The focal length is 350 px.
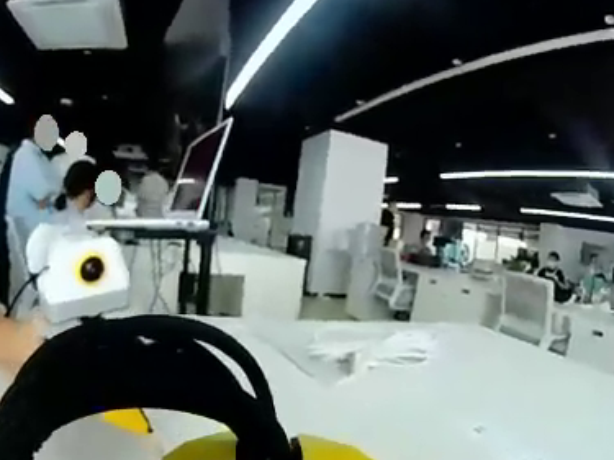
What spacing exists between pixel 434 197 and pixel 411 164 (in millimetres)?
650

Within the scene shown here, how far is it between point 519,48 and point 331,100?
8.573ft

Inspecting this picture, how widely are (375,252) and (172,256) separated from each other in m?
2.685

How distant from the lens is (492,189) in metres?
5.086

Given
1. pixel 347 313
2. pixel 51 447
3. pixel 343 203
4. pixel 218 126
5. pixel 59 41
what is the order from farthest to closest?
pixel 343 203 → pixel 347 313 → pixel 59 41 → pixel 218 126 → pixel 51 447

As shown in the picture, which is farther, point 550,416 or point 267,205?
point 267,205

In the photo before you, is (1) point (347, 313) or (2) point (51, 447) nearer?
(2) point (51, 447)

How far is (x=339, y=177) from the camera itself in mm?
4871

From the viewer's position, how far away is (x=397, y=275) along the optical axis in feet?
11.199

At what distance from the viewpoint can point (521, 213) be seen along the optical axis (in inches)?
189.76

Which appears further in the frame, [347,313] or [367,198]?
[367,198]

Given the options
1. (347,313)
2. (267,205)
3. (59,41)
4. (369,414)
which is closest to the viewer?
(369,414)

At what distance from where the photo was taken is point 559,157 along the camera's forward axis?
389.4 cm

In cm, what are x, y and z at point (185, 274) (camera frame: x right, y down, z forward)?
(-69.2, 24.3, 189.3)

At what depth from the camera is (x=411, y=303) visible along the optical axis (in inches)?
126.53

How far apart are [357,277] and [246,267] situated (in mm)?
2198

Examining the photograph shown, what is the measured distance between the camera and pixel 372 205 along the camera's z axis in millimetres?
4927

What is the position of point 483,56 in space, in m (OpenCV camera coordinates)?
(1.643, -1.663, 2.631)

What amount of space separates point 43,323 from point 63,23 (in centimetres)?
333.4

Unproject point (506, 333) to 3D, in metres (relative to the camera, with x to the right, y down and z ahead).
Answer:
(1.394, 0.641, 2.031)

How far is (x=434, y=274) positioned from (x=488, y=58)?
6.883ft

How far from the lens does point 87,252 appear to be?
0.755 ft

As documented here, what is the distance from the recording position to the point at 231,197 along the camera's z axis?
222.78 inches
